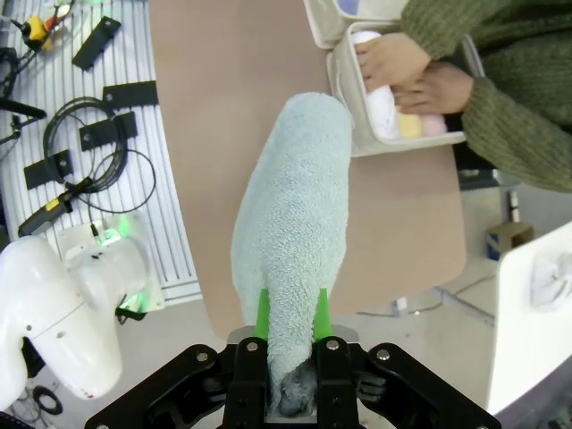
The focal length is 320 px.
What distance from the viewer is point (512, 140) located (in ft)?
1.346

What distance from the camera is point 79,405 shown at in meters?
1.421

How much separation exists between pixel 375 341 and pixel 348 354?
1801 millimetres

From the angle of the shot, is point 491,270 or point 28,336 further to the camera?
point 491,270

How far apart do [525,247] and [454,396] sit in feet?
3.009

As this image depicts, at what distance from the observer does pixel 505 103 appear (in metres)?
0.398

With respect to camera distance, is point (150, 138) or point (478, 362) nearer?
point (150, 138)

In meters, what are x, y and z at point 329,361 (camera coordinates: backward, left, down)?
(-0.094, -0.013, 0.043)

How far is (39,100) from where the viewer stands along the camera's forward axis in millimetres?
621

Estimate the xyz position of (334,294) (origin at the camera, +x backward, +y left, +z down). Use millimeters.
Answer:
(-645, -98, 148)

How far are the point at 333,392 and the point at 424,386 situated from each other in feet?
0.090

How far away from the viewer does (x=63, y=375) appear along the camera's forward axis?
33.0 cm

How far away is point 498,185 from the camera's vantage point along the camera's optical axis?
1248 millimetres

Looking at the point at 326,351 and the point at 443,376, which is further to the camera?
the point at 443,376

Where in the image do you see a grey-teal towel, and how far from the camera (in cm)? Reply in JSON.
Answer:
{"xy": [295, 224], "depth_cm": 14.9}

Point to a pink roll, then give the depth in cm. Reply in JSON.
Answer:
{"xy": [433, 125], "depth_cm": 56.1}

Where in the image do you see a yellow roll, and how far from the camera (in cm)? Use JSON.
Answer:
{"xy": [408, 125], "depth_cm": 54.0}

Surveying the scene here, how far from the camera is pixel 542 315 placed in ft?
2.589

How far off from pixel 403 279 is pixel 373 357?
0.620 meters

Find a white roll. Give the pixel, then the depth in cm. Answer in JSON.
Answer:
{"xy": [380, 111], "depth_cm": 50.2}

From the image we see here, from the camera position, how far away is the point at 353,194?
62.8 cm
